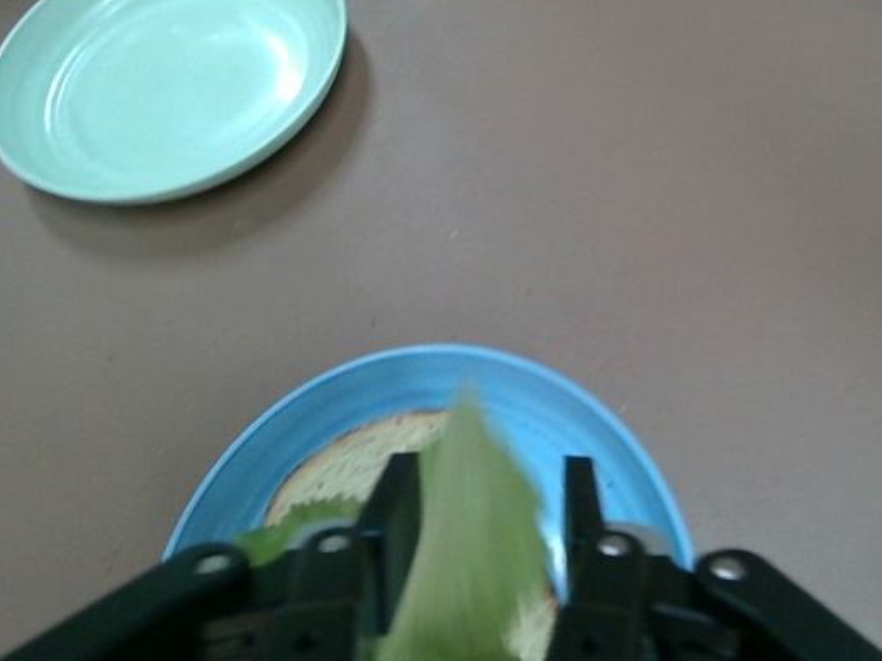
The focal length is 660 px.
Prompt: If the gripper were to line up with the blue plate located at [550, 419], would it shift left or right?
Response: Right, no doubt.

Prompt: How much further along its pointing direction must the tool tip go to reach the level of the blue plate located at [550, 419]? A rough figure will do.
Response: 10 cm.

